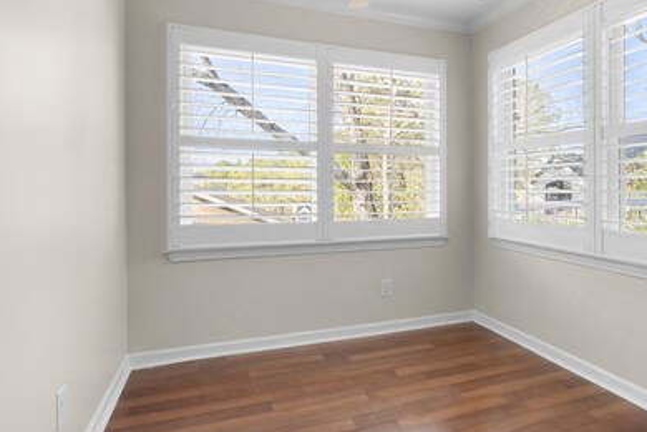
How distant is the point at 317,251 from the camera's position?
345 centimetres

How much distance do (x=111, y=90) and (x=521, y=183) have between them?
2.64 m

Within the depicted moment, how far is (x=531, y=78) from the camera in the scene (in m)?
2.99

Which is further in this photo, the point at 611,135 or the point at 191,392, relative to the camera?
the point at 191,392

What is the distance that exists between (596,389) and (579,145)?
140 cm

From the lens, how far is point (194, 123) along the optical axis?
3.19m

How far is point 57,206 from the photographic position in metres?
1.83

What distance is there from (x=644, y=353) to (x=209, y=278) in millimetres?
2620

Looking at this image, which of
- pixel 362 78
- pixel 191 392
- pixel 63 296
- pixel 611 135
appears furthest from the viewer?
pixel 362 78

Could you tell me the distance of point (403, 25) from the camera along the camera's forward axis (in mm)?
3510

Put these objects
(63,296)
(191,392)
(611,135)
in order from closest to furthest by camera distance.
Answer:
(63,296), (611,135), (191,392)

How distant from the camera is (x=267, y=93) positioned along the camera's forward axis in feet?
10.7

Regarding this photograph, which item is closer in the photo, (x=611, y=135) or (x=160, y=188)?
(x=611, y=135)

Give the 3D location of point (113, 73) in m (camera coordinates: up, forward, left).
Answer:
(0.81, 2.74, 1.15)

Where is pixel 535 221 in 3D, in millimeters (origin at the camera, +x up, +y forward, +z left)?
(-39, 3048, -1462)

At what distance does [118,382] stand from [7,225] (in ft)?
5.86

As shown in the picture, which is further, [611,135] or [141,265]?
[141,265]

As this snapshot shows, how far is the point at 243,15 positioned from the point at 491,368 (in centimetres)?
285

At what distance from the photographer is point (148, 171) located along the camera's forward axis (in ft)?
10.4

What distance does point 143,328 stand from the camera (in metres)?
3.25

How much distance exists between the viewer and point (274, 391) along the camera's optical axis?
280 centimetres

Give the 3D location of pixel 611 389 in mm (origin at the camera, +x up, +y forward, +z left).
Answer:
(-960, 2485, -1603)

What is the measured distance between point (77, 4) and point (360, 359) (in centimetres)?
248
